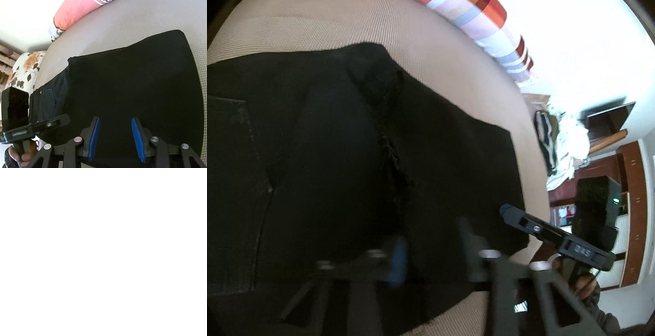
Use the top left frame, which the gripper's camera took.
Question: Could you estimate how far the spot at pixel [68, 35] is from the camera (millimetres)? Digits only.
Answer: 472

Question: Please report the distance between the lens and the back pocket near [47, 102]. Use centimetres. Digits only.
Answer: 30.0

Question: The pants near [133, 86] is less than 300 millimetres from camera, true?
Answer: Yes

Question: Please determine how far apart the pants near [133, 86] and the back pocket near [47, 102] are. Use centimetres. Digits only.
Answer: 27.7

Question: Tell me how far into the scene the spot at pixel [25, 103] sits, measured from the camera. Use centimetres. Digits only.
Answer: 20.0

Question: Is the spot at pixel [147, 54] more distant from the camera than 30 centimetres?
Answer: No

